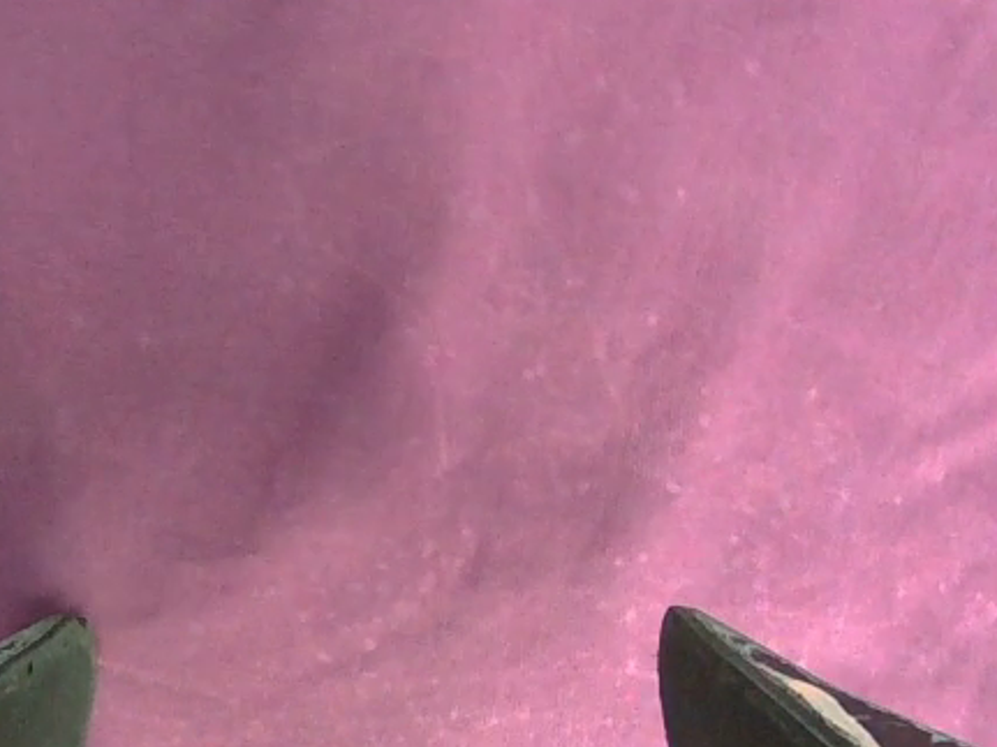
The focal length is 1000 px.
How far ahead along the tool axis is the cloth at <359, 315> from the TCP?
36 mm

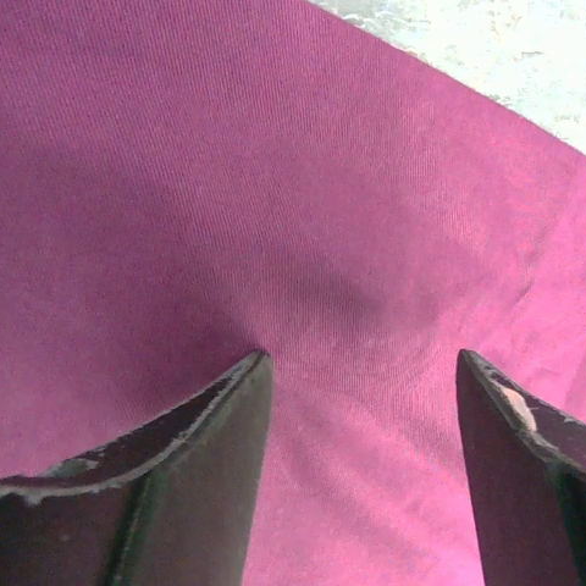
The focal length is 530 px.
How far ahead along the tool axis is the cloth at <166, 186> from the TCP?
18 mm

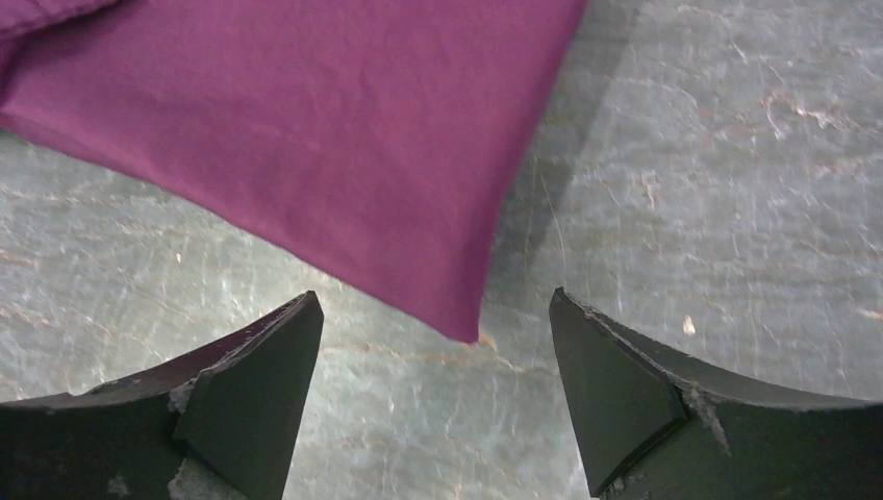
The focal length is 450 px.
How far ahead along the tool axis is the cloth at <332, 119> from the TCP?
121 mm

